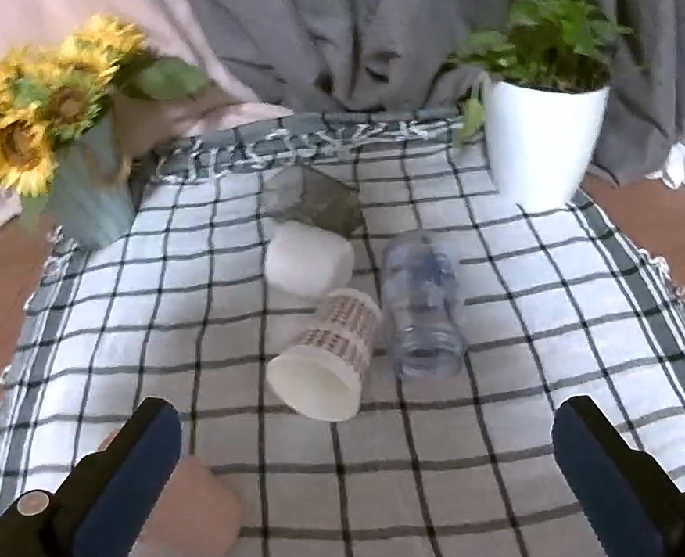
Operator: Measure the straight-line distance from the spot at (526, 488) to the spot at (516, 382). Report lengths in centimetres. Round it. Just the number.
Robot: 9
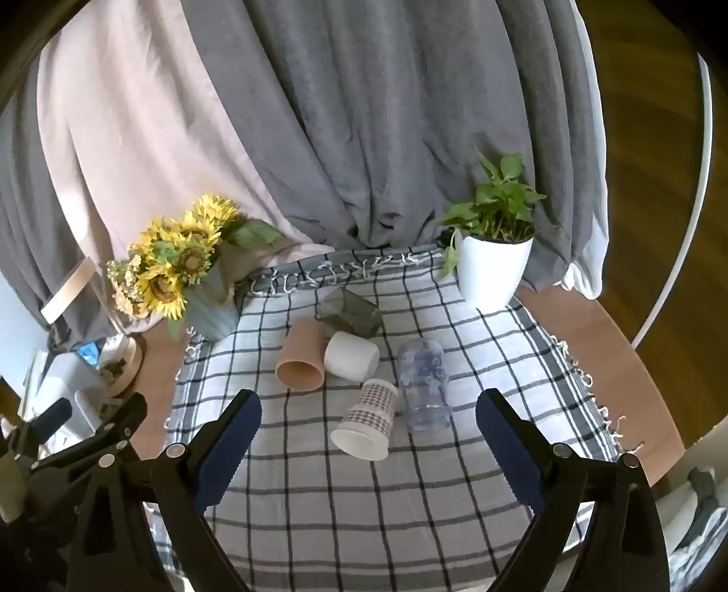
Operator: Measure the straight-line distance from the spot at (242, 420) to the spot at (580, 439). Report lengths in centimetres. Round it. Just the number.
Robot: 43
